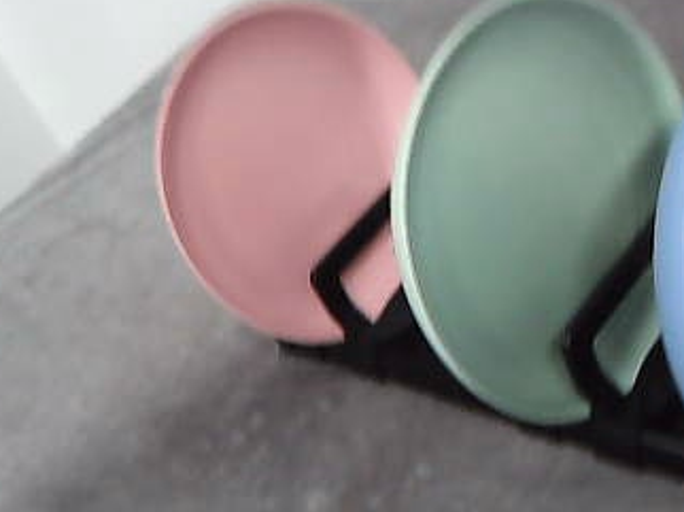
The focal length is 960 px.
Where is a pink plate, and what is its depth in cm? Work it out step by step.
Position in the image: (285, 107)
Endpoints: (226, 303), (319, 5)
Size in pixels = sqrt((319 - 226)^2 + (303 - 5)^2) = 312 px
Physical size ≈ 18.5 cm
Distance = focal length * physical size / size in pixels = 960 * 18.5 / 312 = 56.9 cm
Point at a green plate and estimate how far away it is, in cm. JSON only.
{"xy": [544, 113], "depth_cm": 45.7}
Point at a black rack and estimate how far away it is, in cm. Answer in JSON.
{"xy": [640, 425], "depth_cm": 44.4}
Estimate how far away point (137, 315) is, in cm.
72.5
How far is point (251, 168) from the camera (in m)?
0.576
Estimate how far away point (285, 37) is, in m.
0.565
